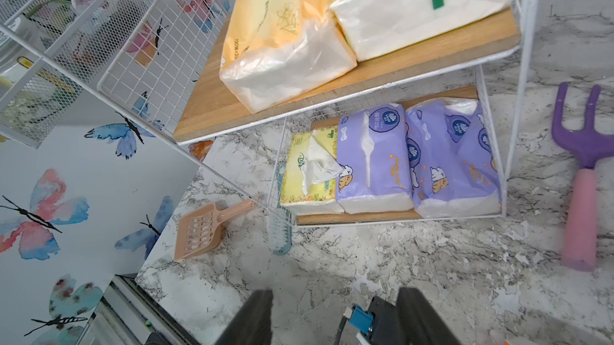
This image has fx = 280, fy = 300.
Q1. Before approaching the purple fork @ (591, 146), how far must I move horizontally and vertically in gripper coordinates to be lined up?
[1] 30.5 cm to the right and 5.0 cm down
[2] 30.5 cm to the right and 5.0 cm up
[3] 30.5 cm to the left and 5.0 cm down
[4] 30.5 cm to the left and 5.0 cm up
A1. 1

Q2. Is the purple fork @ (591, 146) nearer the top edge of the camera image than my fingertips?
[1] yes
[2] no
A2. 1

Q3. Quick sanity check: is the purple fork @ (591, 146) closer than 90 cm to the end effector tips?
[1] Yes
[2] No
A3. 1

